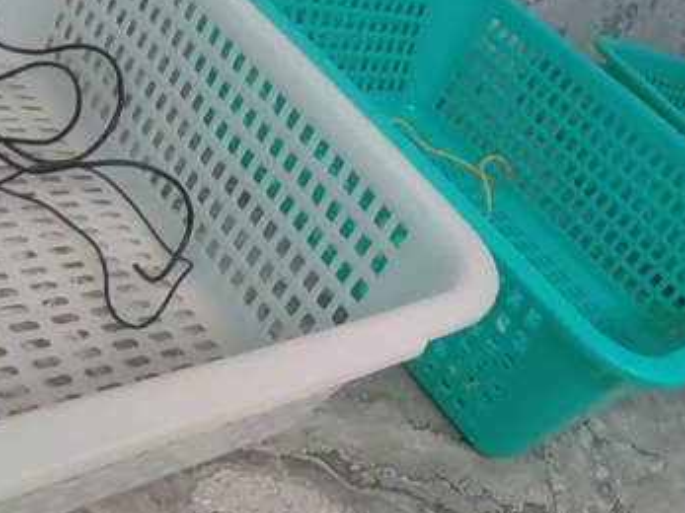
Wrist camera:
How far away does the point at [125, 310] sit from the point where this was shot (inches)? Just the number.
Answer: 12.9
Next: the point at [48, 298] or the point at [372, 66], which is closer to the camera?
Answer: point at [48, 298]
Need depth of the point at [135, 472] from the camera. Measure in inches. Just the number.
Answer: 9.9
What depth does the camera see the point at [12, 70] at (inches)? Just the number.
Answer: 16.9
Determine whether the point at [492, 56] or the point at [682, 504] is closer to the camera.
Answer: point at [682, 504]
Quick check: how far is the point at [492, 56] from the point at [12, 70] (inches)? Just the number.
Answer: 12.3
